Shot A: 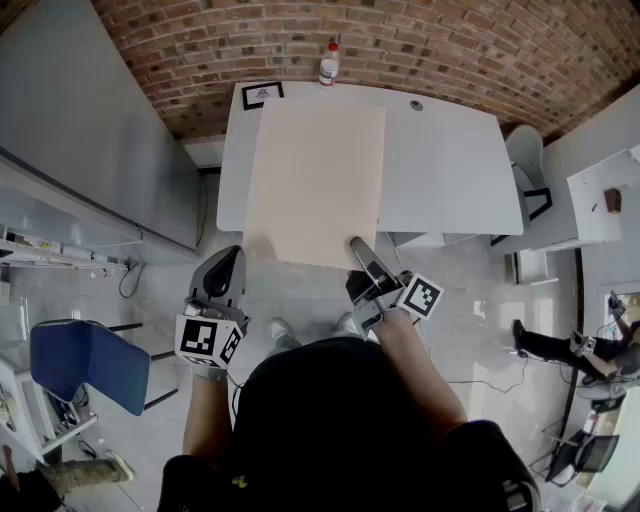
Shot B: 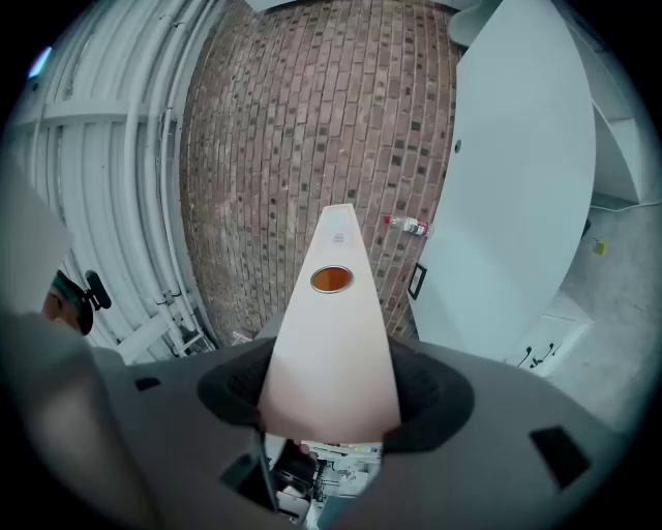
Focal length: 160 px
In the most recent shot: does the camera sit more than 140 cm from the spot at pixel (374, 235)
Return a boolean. false
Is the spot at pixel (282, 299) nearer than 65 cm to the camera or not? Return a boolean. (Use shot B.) false
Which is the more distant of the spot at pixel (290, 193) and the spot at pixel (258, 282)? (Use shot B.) spot at pixel (258, 282)
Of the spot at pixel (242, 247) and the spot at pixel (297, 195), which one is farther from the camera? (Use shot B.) spot at pixel (242, 247)
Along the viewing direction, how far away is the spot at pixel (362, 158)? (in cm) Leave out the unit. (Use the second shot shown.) 62.6
